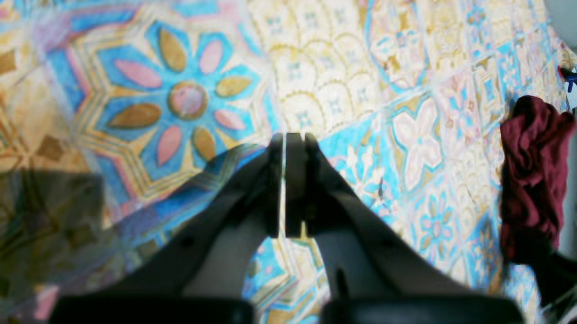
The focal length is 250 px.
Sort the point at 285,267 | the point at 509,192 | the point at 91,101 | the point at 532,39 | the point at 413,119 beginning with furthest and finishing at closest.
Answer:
1. the point at 532,39
2. the point at 509,192
3. the point at 413,119
4. the point at 285,267
5. the point at 91,101

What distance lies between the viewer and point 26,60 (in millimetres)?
83

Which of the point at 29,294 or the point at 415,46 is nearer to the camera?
the point at 29,294

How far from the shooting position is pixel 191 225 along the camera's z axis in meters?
0.068

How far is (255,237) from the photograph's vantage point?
9.3 centimetres

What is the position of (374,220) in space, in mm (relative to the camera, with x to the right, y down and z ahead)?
(24, 16, 71)

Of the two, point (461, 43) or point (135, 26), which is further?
point (461, 43)

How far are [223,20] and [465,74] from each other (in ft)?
0.910

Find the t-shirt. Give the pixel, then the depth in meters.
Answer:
(534, 179), 0.334 meters

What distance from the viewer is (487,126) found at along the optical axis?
30.7 centimetres

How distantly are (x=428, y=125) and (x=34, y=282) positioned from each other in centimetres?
27.2

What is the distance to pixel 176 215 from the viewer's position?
4.28 inches

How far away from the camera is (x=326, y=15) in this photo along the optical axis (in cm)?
16.0

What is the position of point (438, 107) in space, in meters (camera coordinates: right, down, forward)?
(0.142, -0.056, 0.239)

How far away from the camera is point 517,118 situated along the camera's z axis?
34.1 centimetres

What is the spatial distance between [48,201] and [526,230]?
462 mm

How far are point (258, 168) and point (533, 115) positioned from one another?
433 millimetres

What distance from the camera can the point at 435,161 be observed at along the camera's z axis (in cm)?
23.4
